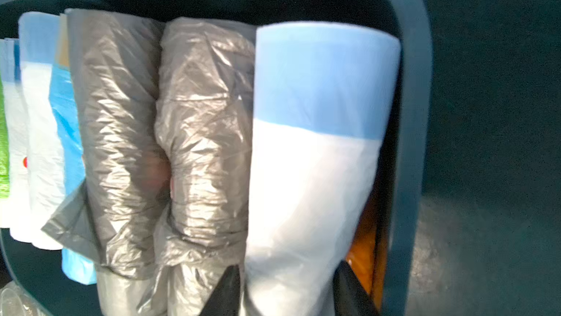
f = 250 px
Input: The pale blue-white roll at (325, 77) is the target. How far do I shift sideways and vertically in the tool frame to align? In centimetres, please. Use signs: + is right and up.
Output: [1.0, 7.2]
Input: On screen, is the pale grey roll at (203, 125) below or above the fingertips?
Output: above
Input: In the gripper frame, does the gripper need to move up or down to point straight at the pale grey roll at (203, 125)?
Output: up
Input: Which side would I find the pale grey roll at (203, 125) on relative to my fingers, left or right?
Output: left
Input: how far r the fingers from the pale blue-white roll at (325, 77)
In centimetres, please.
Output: 7.4
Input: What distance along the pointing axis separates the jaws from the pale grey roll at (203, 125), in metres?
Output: 0.028
